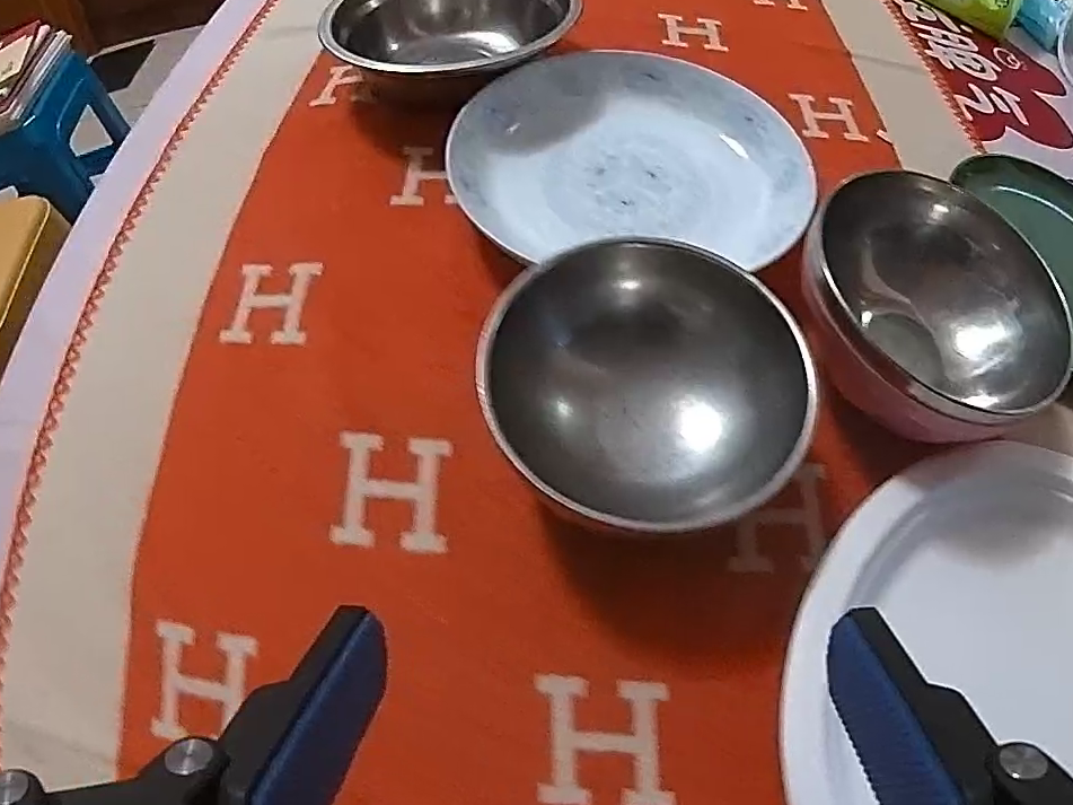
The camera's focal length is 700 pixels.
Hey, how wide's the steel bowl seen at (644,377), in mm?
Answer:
The steel bowl seen at (644,377): about 111 mm.
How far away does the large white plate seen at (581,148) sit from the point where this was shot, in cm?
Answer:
The large white plate seen at (581,148) sits about 34 cm away.
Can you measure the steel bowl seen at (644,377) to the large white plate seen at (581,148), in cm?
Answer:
Straight line: 16 cm.
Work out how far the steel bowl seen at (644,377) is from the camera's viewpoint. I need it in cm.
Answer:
It's about 25 cm away.
